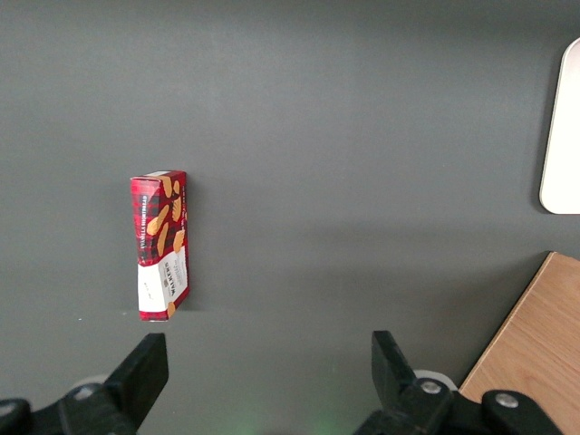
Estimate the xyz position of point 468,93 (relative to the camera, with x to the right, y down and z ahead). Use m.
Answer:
(0.259, -0.189, 0.514)

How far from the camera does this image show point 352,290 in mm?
586

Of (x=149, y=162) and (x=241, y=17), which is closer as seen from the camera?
(x=241, y=17)

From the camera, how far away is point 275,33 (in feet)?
1.609

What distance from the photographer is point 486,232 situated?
56.5 cm

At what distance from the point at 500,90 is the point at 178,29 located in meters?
0.473

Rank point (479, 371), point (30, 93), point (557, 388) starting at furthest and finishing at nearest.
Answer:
point (479, 371) → point (30, 93) → point (557, 388)

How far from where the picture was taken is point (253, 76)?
50.3cm

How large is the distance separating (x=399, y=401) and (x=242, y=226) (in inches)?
18.81

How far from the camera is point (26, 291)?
1.876 feet

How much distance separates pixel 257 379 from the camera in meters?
0.625

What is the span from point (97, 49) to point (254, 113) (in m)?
0.236

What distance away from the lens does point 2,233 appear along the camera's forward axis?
44.2 cm

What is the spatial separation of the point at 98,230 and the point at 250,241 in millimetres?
239

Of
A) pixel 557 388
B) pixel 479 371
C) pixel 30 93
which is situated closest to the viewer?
pixel 557 388

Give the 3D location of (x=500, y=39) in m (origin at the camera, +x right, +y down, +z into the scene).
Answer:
(0.296, -0.261, 0.498)

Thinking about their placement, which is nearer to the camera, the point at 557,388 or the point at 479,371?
the point at 557,388

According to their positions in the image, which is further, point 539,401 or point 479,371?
point 479,371

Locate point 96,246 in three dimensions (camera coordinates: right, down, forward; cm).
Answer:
(-31.1, 3.9, 55.5)

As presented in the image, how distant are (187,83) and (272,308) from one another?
0.374m

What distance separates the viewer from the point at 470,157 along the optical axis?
537 millimetres

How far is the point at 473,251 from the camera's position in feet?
1.878

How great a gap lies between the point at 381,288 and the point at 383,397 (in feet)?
1.579
